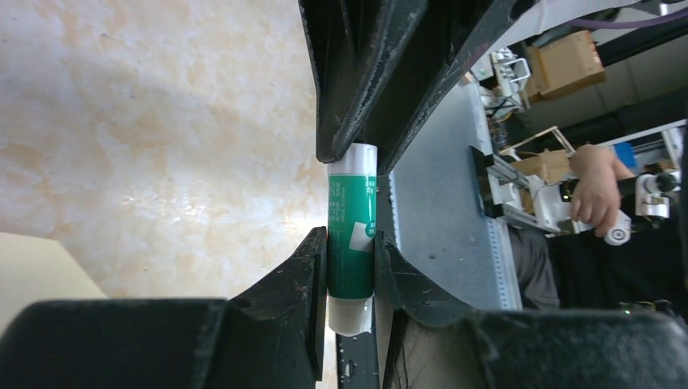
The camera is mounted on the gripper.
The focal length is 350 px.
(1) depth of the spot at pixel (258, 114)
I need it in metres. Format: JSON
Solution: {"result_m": 0.378}
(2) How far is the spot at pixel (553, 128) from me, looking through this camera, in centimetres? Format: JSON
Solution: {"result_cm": 360.9}
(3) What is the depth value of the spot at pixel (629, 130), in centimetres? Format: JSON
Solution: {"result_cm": 396.0}
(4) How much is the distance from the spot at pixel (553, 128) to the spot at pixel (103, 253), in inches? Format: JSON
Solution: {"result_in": 162.8}
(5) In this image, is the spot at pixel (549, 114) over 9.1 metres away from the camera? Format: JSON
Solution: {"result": false}
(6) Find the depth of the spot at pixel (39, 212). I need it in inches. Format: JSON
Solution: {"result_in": 8.8}
